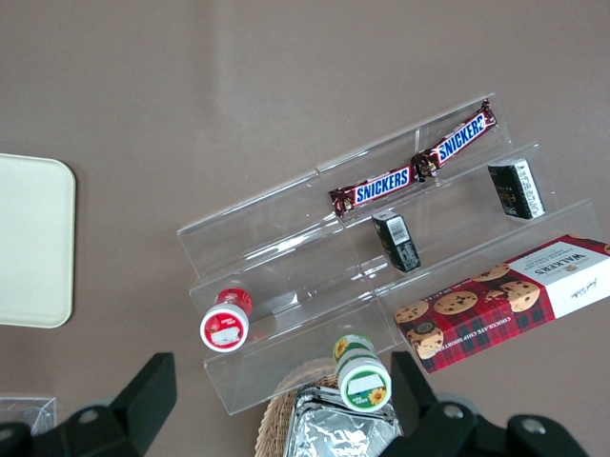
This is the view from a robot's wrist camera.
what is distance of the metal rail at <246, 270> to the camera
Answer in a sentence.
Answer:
I can't tell, because I don't see any metal rail.
